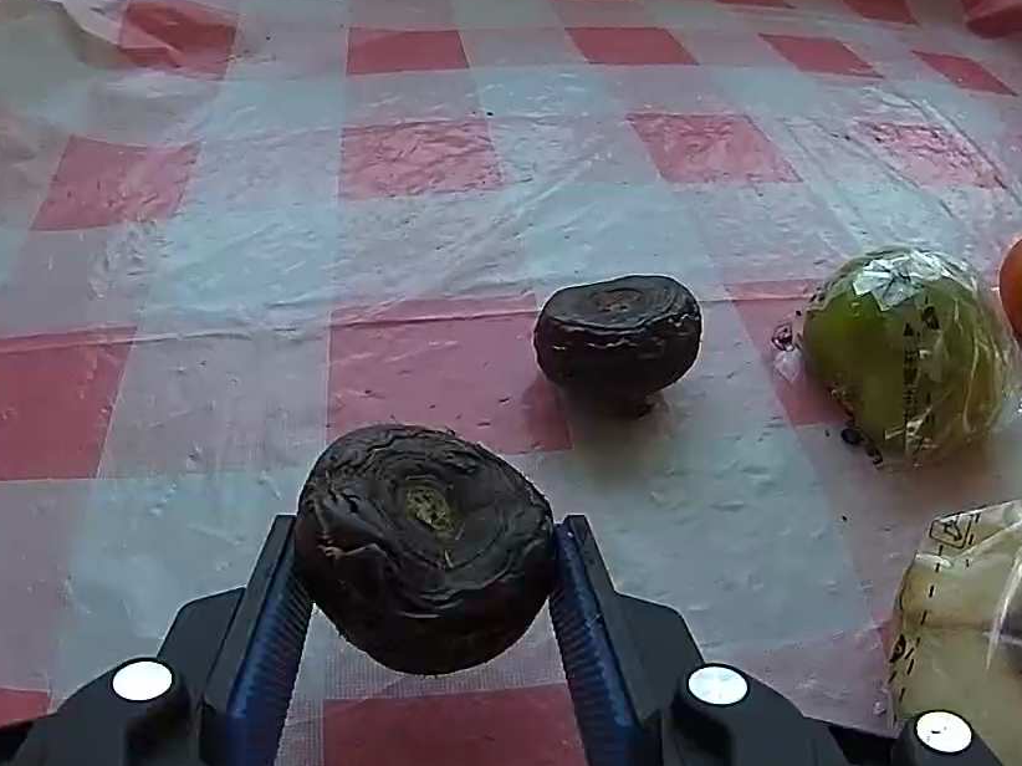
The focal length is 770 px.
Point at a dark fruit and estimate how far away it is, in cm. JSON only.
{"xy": [422, 544], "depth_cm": 10.7}
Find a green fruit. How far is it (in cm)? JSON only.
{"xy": [905, 336], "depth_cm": 15.3}
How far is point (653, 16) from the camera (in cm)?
39.3
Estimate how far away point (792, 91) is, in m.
0.320
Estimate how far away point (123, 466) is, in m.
0.174
